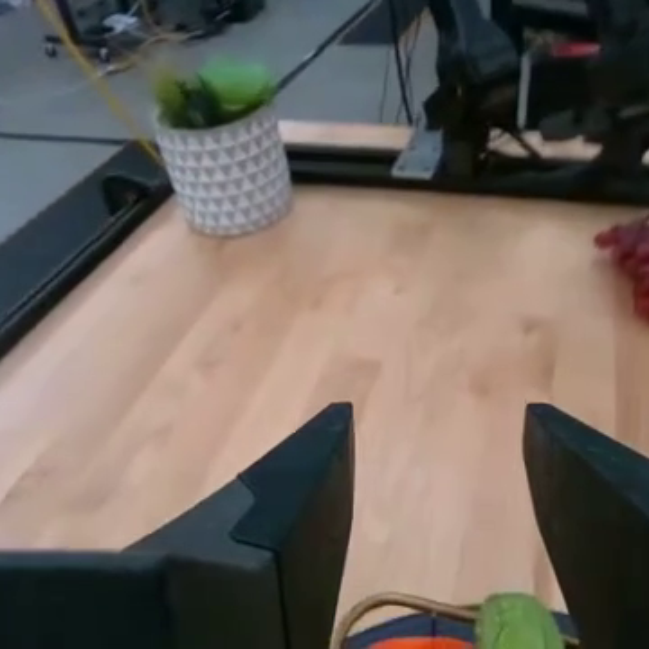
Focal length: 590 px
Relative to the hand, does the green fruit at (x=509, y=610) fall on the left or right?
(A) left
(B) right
B
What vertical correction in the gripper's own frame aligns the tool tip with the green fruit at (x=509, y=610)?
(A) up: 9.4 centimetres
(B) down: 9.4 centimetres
B
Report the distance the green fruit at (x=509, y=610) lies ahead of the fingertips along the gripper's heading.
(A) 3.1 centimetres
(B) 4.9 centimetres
B
